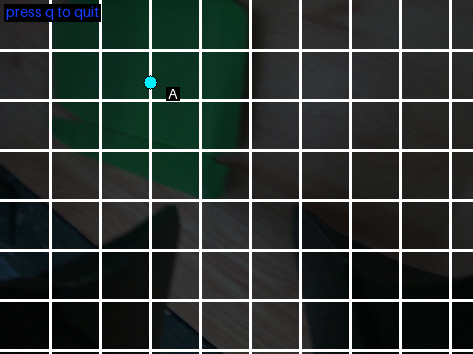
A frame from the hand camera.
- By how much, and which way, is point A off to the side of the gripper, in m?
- Left by 0.045 m
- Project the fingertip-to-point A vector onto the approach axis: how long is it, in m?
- 0.076 m
